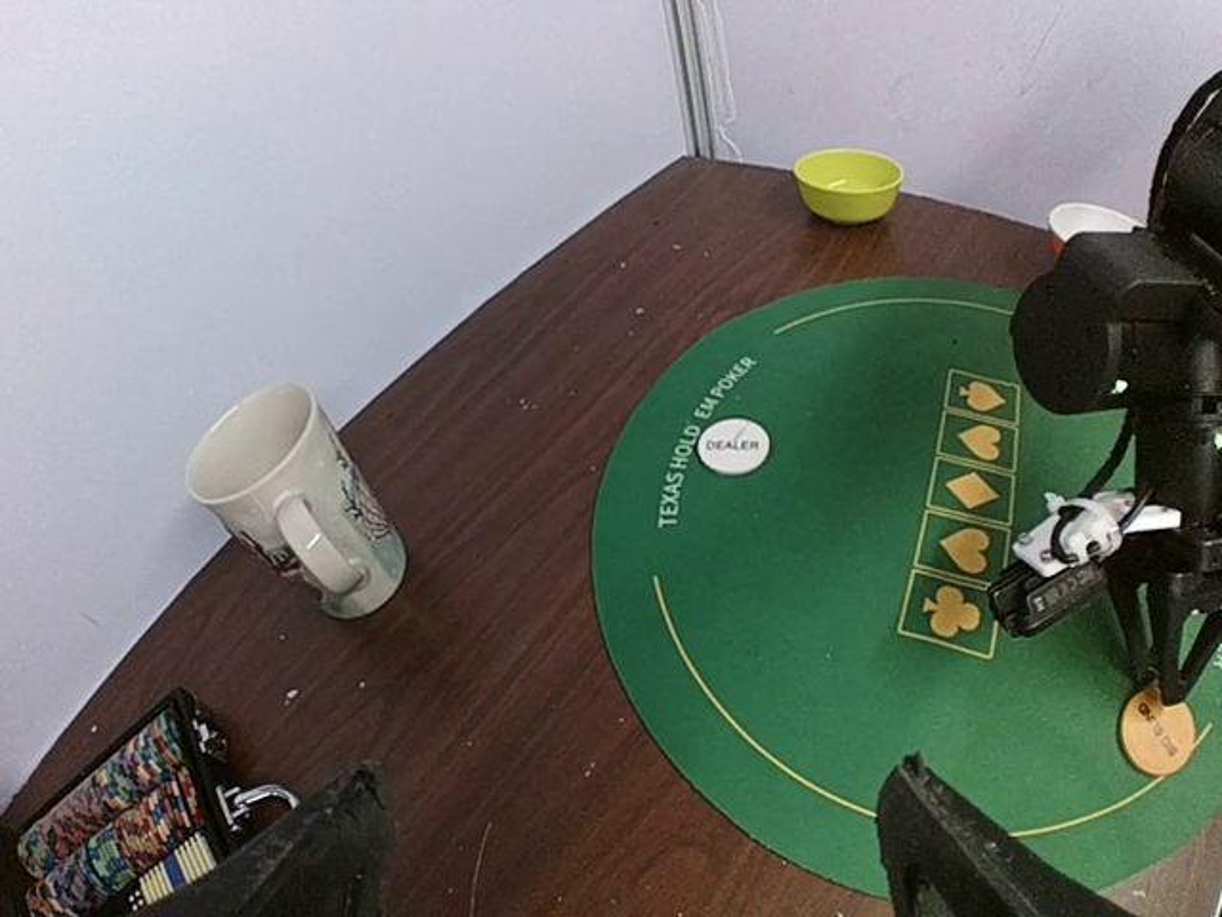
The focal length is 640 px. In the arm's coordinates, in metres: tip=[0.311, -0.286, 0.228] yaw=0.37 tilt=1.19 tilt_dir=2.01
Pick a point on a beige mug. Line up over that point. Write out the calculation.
Beige mug: pixel (273, 495)
Going straight down, the gripper lands at: (725, 905)
Error right in the picture ≈ -0.202 m
Error up in the picture ≈ 0.166 m
Picture right, in the arm's axes = (cos(yaw), sin(yaw)) = (cos(0.37), sin(0.37)) = (0.932, 0.362)
Picture up, in the arm's axes = (-sin(yaw), cos(yaw)) = (-0.362, 0.932)
Move = error right × picture right + error up × picture up = -0.202 × (0.932, 0.362) + 0.166 × (-0.362, 0.932) = (-0.248, 0.082) m
Goal = tip + move = (0.311, -0.286) + (-0.248, 0.082) = (0.063, -0.204) m
Distance to move = √((-0.248)² + 0.082²) = 0.261 m
Already lined up (within 0.02 m)? 0.261 ≥ 0.02, so no
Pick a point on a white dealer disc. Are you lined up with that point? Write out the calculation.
White dealer disc: pixel (736, 444)
Going straight down, the gripper lands at: (725, 905)
Error right in the picture ≈ 0.029 m
Error up in the picture ≈ 0.278 m
Picture right, in the arm's axes = (cos(yaw), sin(yaw)) = (cos(0.37), sin(0.37)) = (0.932, 0.362)
Picture up, in the arm's axes = (-sin(yaw), cos(yaw)) = (-0.362, 0.932)
Move = error right × picture right + error up × picture up = 0.029 × (0.932, 0.362) + 0.278 × (-0.362, 0.932) = (-0.074, 0.270) m
Goal = tip + move = (0.311, -0.286) + (-0.074, 0.270) = (0.237, -0.016) m
Distance to move = √((-0.074)² + 0.270²) = 0.280 m
Lined up (within 0.02 m)? 0.280 ≥ 0.02, so no
